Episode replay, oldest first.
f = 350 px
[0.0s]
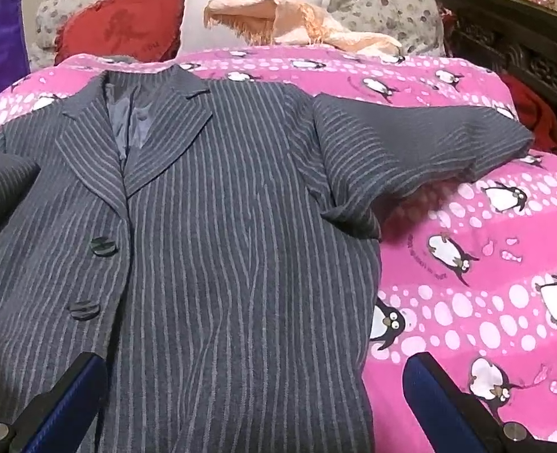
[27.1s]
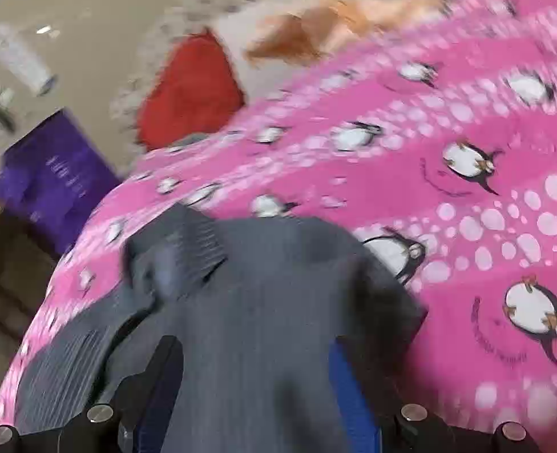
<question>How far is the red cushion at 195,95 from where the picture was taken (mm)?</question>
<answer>891 millimetres</answer>
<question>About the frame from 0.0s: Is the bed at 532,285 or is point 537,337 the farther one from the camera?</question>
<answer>the bed at 532,285</answer>
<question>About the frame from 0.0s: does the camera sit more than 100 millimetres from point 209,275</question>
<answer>yes</answer>
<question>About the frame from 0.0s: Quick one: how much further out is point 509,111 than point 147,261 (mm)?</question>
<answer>261 millimetres</answer>
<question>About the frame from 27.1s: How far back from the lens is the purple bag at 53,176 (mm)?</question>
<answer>758 millimetres</answer>
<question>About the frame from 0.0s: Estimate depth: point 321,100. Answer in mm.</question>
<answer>333 millimetres</answer>
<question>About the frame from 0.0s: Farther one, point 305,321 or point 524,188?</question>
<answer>point 524,188</answer>
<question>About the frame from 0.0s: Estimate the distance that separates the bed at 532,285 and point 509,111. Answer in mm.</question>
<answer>418 millimetres</answer>
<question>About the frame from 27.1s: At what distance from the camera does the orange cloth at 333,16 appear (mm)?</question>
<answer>611 millimetres</answer>
